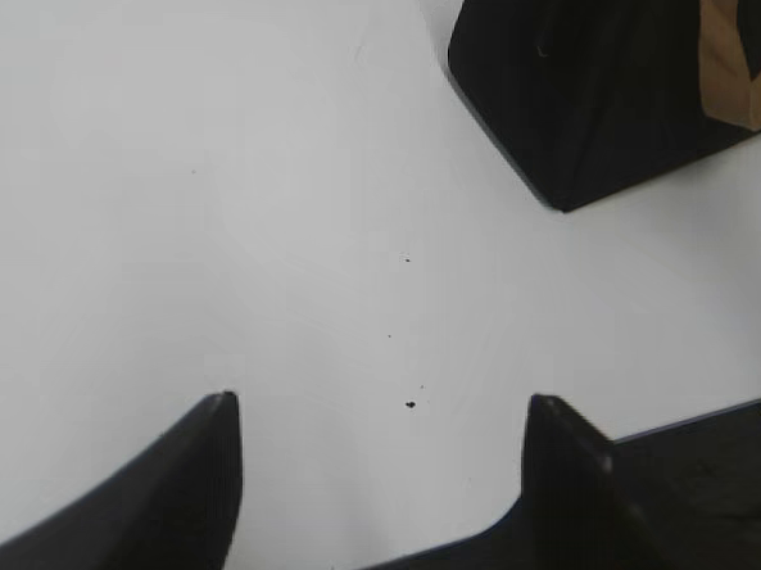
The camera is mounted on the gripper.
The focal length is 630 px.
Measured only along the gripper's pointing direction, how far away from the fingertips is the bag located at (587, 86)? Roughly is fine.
approximately 25 centimeters
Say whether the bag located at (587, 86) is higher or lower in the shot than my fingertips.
higher
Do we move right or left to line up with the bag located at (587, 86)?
right
